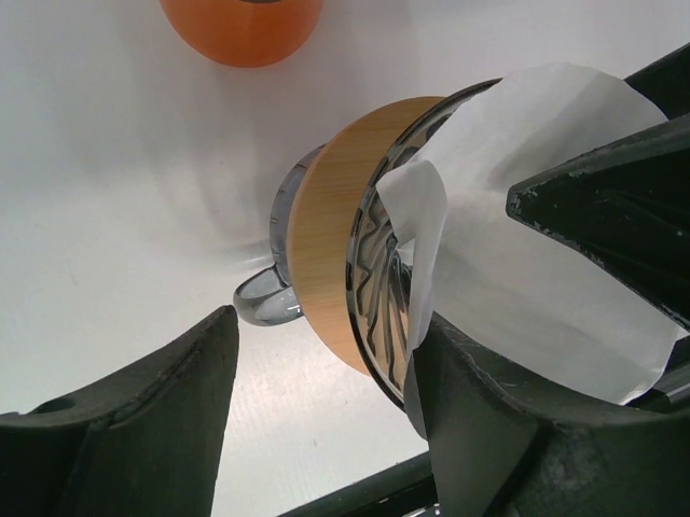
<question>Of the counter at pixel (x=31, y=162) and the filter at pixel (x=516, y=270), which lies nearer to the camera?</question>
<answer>the filter</answer>
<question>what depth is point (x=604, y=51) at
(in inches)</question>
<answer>12.8 inches</answer>
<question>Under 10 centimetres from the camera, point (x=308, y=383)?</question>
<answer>no</answer>
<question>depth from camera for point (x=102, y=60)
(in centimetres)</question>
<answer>24.1 centimetres</answer>
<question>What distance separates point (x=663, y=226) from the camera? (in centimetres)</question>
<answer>12.2 centimetres</answer>
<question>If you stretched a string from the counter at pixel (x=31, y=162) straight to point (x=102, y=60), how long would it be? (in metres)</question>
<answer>0.066 metres</answer>
